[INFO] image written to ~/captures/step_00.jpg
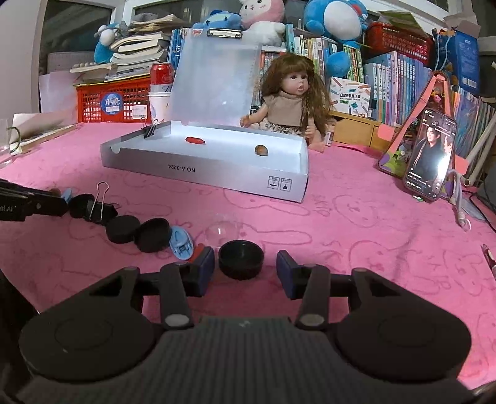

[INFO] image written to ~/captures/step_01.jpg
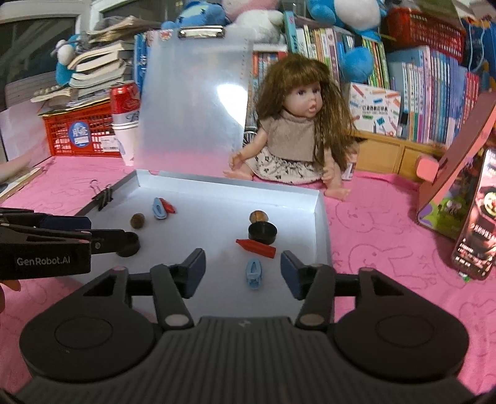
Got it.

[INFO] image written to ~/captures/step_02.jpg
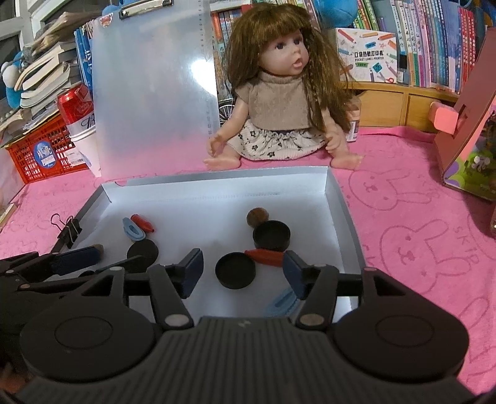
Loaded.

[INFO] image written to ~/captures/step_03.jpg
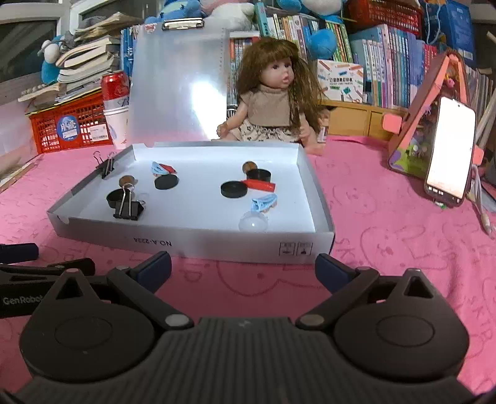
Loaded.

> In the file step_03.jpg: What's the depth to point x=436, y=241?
Roughly 201 mm.
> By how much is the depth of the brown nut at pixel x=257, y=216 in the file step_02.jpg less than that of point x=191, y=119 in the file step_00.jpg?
351 mm.
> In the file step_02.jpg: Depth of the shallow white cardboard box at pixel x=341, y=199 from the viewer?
Roughly 199 mm.
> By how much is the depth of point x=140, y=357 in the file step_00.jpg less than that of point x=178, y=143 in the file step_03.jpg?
344 mm.
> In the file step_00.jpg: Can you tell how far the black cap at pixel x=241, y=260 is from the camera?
Roughly 157 mm.
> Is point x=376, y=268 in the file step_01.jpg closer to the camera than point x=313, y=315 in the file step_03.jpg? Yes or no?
No.
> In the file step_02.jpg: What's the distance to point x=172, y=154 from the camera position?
Roughly 350 mm.
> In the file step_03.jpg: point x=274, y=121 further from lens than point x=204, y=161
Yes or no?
Yes.
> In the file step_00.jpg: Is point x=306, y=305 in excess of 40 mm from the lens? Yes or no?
Yes.
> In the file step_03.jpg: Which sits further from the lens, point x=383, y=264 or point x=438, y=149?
Point x=438, y=149.
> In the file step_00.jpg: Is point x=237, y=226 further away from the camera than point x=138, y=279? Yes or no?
Yes.
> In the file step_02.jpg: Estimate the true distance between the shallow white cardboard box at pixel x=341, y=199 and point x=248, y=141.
Roughly 195 mm.
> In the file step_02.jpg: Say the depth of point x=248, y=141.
Roughly 352 mm.
